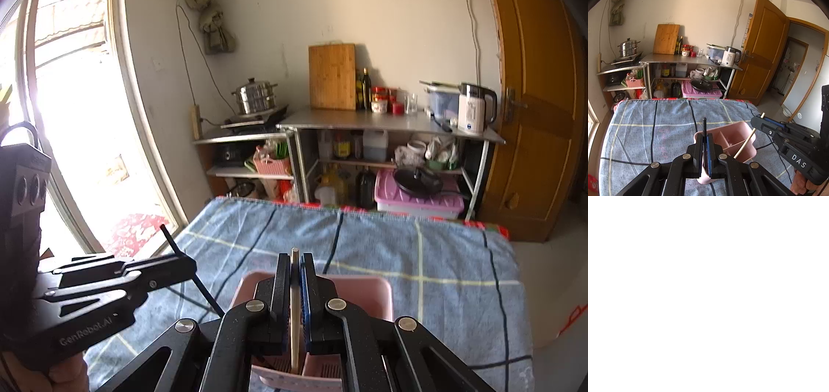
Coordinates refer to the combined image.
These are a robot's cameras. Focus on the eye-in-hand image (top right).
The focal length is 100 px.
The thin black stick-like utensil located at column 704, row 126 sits 12.9 centimetres from the camera.
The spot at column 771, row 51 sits 126.2 centimetres from the camera.
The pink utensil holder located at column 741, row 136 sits 26.1 centimetres from the camera.
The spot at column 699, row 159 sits 7.3 centimetres from the camera.
